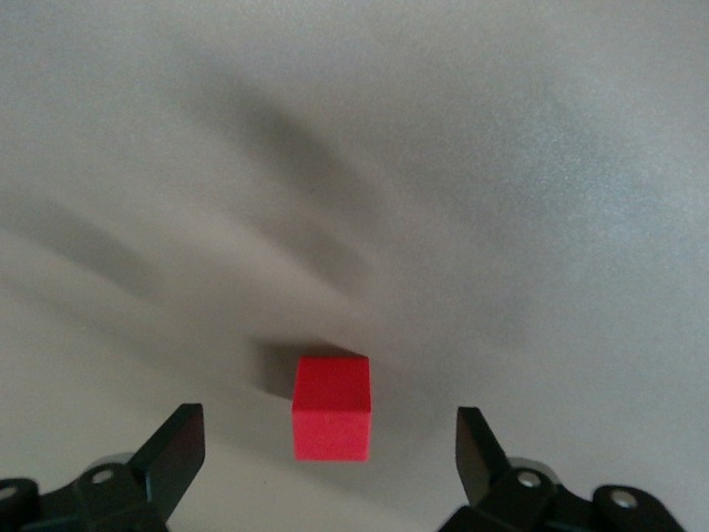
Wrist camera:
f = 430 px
the red cube at pixel [334, 390] grip opening: 0.032m
